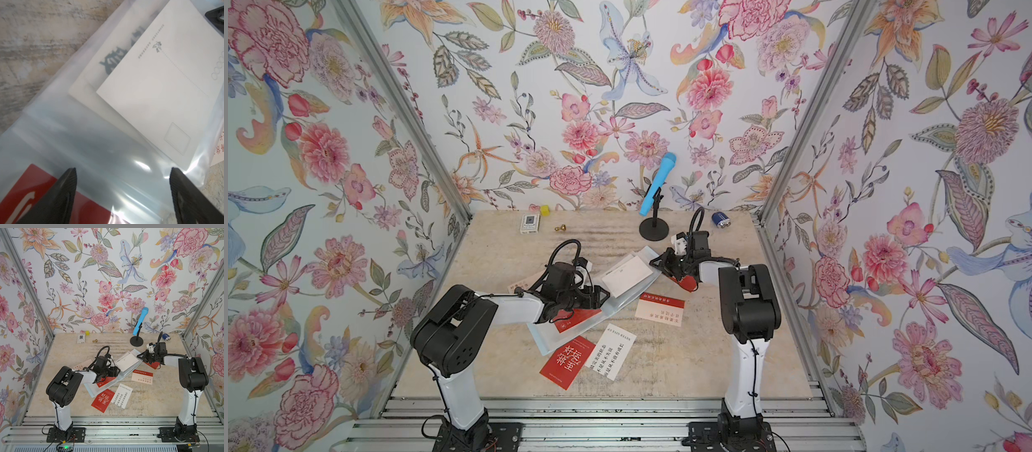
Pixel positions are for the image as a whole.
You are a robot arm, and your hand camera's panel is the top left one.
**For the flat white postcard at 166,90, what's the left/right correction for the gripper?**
Right by 40 millimetres

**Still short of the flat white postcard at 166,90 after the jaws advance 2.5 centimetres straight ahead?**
Yes

